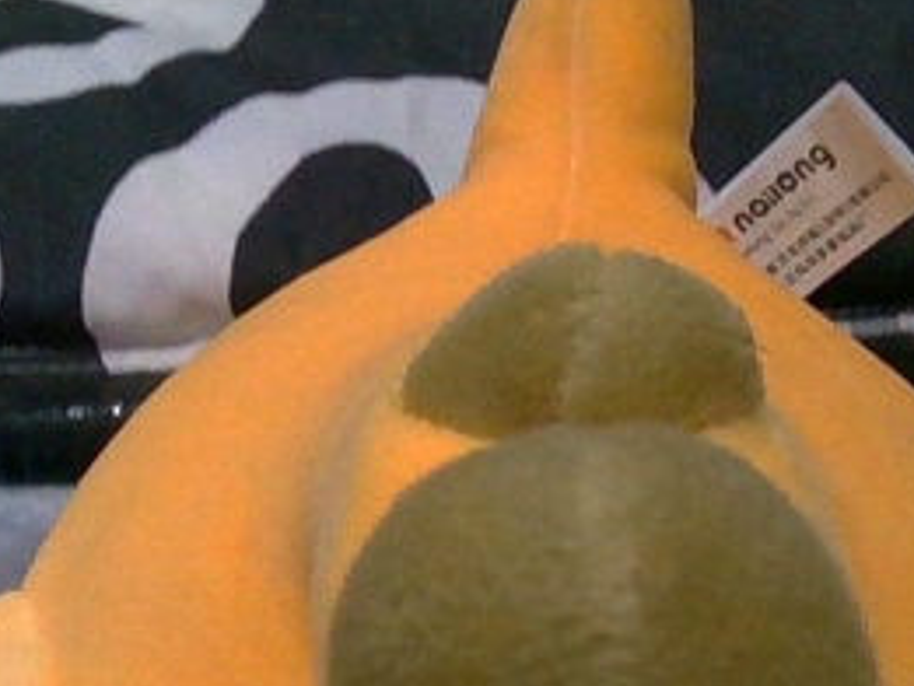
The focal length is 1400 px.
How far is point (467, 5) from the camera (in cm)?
31.6
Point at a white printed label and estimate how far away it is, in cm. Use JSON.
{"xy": [838, 180], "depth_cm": 20.5}
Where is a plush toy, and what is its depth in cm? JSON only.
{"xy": [537, 624], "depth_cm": 6.2}
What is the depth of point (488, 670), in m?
0.062
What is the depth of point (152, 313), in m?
0.257
